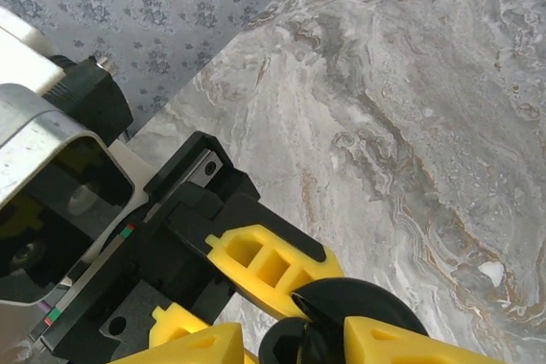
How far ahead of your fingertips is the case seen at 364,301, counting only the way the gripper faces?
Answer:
0.7 cm
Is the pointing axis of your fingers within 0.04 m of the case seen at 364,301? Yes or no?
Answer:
Yes
